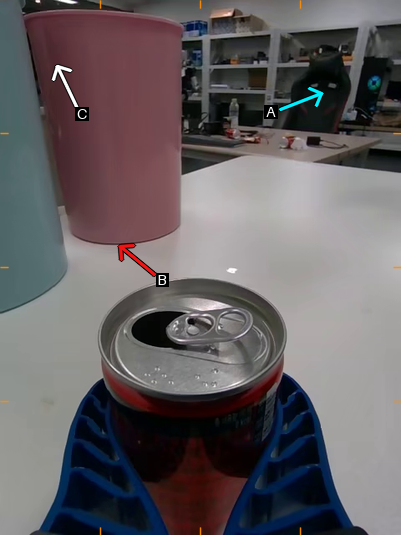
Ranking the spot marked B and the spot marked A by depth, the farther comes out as the spot marked A.
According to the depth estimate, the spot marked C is 0.3 meters from the camera.
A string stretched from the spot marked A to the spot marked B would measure 3.1 meters.
